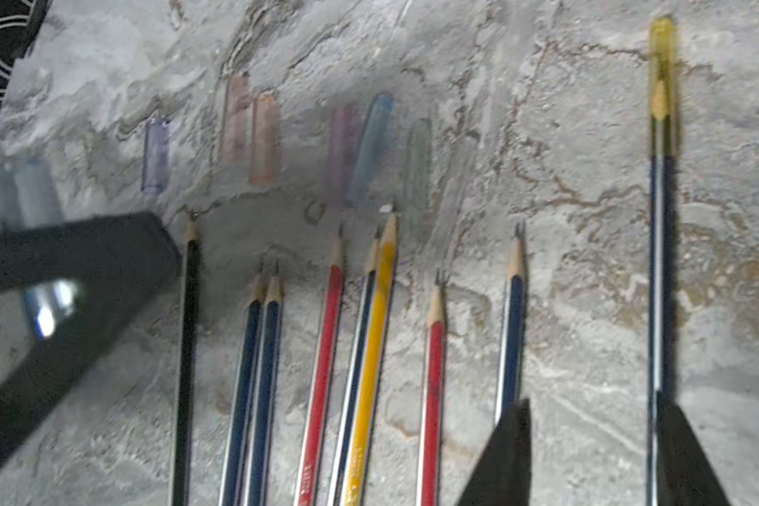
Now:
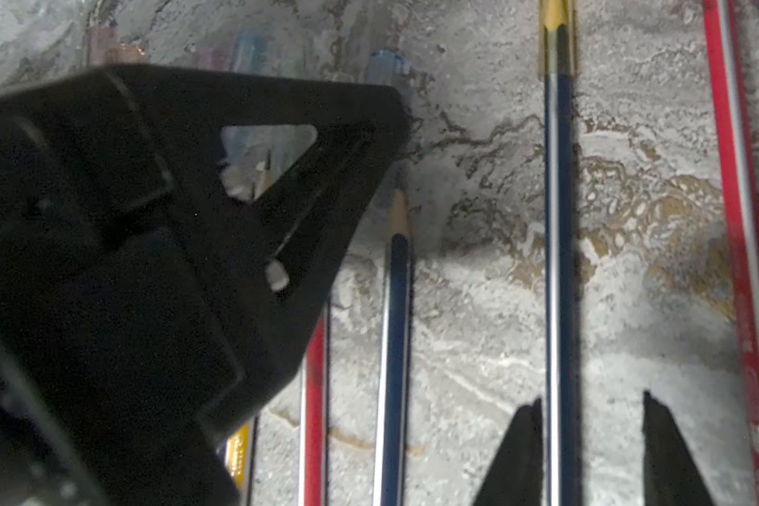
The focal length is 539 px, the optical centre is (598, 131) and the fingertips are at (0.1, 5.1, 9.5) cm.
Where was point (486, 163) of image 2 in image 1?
[594, 222]
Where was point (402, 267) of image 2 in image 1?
[518, 304]
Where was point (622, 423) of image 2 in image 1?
[711, 446]
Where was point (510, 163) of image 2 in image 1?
[616, 223]
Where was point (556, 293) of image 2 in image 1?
[659, 335]
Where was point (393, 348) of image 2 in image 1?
[509, 373]
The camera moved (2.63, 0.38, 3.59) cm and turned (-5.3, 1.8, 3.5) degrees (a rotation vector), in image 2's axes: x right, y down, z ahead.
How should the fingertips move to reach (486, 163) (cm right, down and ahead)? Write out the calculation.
Match in image 1: (594, 222)
Lens distortion: small
Corrected for the turn = (594, 222) rotated by (5.3, -1.8, -3.5) degrees = (581, 172)
Disparity in x = 581 - 486 = 95 px
Pixels from centre = 581 - 598 = -17 px
Depth = (focal length × move right - pixels from centre × move ahead) / disparity = (539 × 2.63 - (-17) × 3.59) / 95 = (1417.57 - (-61.03)) / 95 = 1478.6 / 95 = 15.6 cm
Right of the camera = (x - centre x) × depth / focal length = (486 - 598) × 15.6 / 539 = -3.2 cm
Down from the camera = (y - centre y) × depth / focal length = (163 - 131) × 15.6 / 539 = 0.9 cm
Offset = (right, down, depth) - fingertips = (-3.2, 0.9, 15.6) - (0.1, 5.1, 9.5) = (-3.3, -4.2, 6.1) cm
Would the fingertips close on that exact spot? no
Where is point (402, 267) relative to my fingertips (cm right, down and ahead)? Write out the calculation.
Match in image 1: (518, 304)
Lens distortion: small
Corrected for the turn = (518, 304) rotated by (5.3, -1.8, -3.5) degrees = (512, 256)
Disparity in x = 512 - 402 = 110 px
Pixels from centre = 512 - 598 = -86 px
Depth = (focal length × move right - pixels from centre × move ahead) / disparity = (539 × 2.63 - (-86) × 3.59) / 110 = (1417.57 - (-308.74)) / 110 = 1726.31 / 110 = 15.7 cm
Right of the camera ≈ -5.7 cm
Down from the camera ≈ 3.7 cm
Offset = (right, down, depth) - fingertips = (-5.7, 3.7, 15.7) - (0.1, 5.1, 9.5) = (-5.8, -1.4, 6.2) cm
Would the fingertips close on that exact spot? no
